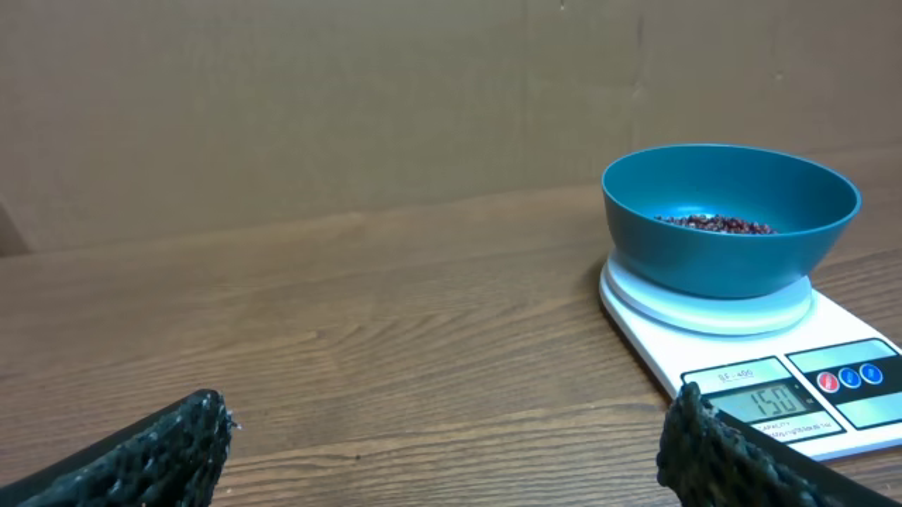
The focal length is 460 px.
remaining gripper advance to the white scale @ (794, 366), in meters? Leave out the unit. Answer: 0.156
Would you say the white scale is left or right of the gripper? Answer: right
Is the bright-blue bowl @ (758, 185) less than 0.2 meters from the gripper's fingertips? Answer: no
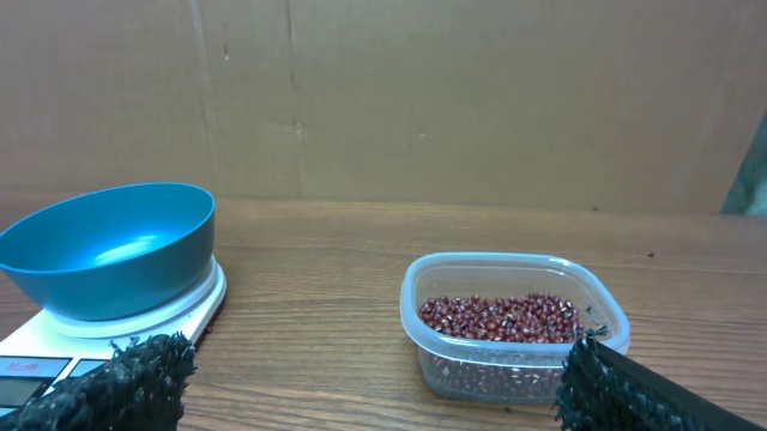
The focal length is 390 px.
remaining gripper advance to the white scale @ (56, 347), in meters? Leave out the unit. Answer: 0.166
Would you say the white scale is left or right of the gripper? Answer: left
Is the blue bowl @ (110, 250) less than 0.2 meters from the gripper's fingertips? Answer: no
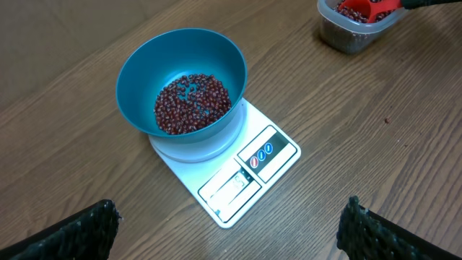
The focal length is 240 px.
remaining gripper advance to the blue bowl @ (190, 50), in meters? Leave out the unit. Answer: 0.300
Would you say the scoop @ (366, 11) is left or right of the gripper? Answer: right
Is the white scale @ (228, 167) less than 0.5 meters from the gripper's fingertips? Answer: yes
